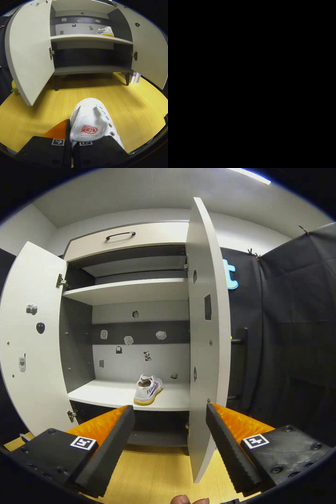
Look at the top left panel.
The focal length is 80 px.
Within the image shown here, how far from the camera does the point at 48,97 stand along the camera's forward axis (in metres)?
0.346

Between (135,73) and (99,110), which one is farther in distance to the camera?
(135,73)

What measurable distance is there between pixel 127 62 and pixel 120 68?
0.092 m

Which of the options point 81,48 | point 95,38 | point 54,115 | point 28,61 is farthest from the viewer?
point 81,48

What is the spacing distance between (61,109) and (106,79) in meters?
0.398

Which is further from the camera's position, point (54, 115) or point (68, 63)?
point (68, 63)

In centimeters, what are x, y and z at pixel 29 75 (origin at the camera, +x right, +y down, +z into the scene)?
(-11.8, -2.1, 13.2)

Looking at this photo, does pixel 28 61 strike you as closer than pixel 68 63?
Yes

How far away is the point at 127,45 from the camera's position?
357mm

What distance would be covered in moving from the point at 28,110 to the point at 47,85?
236mm

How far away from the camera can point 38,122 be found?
0.688 ft

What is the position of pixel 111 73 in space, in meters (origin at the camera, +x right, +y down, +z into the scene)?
(0.246, -0.100, 0.640)

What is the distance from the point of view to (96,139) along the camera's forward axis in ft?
0.229

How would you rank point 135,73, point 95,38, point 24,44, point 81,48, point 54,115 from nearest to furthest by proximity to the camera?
point 24,44
point 54,115
point 95,38
point 135,73
point 81,48

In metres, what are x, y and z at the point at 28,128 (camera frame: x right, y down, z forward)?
(-0.196, 0.191, 0.173)

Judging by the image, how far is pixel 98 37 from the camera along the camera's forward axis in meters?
0.289

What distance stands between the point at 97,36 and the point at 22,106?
0.527 metres

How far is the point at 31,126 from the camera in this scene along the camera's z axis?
184 millimetres

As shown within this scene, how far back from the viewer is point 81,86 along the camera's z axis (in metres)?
0.457

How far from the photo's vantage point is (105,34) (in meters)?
0.286

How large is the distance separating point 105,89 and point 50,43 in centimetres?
39.7

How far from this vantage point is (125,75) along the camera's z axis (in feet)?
1.395

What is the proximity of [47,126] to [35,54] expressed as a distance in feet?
0.883
